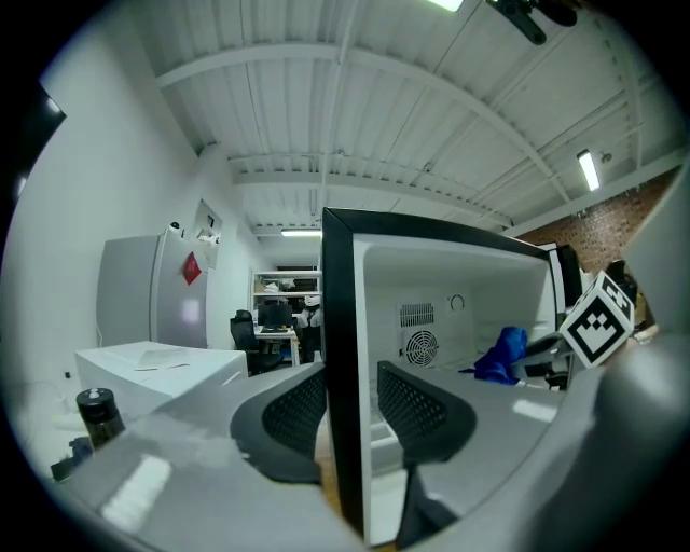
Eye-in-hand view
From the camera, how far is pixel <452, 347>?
34.3 centimeters.
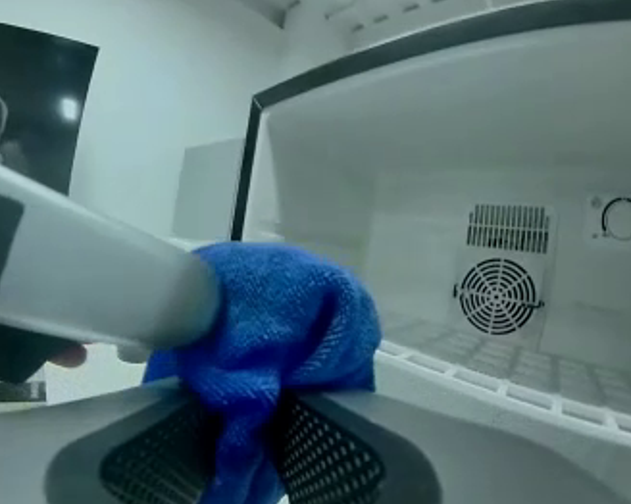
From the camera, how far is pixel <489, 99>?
18.2 centimeters.
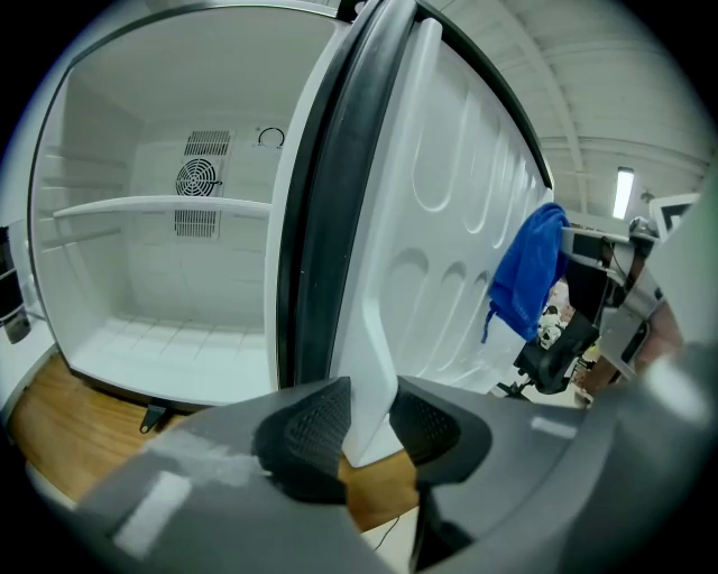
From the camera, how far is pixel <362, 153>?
6.9 centimeters.
